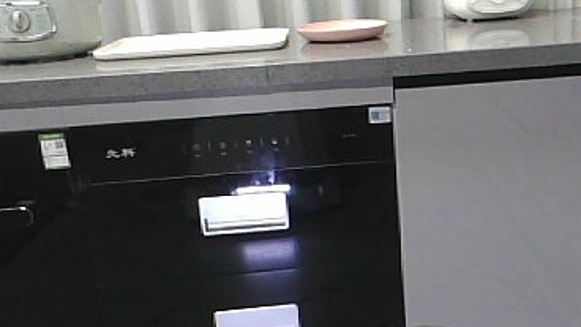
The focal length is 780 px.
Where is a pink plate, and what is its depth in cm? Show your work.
Pixel: (327, 29)
Endpoints: (299, 30), (382, 30)
Apparent span = 382 - 299 = 83 px
Real span ≈ 17.8 cm
Distance from the camera = focal length * real span / apparent span = 780 * 17.8 / 83 = 167.3 cm
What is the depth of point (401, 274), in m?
1.577
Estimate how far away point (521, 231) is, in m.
1.569
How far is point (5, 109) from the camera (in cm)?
140.5
